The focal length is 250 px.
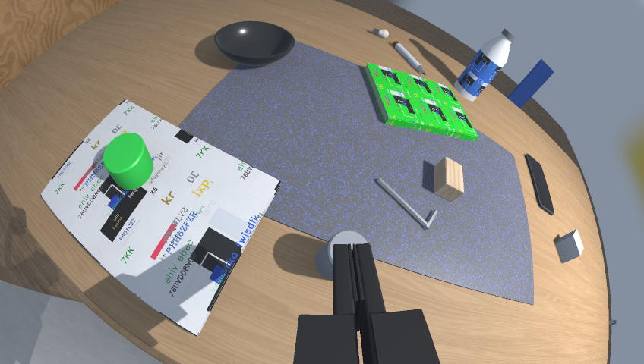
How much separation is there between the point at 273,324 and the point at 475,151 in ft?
1.25

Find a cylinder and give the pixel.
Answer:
[326, 250]

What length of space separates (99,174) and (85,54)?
0.975 ft

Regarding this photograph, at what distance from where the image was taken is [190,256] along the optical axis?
6.53 inches

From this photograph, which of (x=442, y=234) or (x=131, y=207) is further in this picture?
(x=442, y=234)

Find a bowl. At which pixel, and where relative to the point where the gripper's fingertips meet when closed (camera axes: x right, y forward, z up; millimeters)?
(254, 42), offset (-118, 218, 251)

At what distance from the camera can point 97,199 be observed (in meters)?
0.16

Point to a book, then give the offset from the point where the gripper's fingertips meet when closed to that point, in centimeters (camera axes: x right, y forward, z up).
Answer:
(164, 217), offset (-14.2, 6.0, 0.9)

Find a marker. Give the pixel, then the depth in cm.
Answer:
(408, 57), 44.3 cm

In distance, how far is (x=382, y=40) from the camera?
47.4 centimetres

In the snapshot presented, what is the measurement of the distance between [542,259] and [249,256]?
44.5 centimetres

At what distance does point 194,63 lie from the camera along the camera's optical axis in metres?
0.29

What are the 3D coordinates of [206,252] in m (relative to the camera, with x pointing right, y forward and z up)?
(-0.088, 0.171, -0.054)

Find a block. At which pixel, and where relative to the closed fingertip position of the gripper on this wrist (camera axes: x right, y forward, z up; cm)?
(448, 179), offset (13.2, 14.7, 4.1)

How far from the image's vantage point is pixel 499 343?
0.20 metres

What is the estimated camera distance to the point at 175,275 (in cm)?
15.5

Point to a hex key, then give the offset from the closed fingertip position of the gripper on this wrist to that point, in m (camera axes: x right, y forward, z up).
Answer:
[408, 207], offset (0.077, 0.137, 0.011)

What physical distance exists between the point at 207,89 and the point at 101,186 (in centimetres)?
16.9

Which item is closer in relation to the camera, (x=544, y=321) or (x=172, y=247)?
(x=172, y=247)

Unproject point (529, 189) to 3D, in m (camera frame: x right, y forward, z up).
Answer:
(0.406, 0.369, -0.014)

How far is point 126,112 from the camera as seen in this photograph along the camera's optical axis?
208 mm

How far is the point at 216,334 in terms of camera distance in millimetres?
151

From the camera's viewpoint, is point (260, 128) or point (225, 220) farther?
point (260, 128)
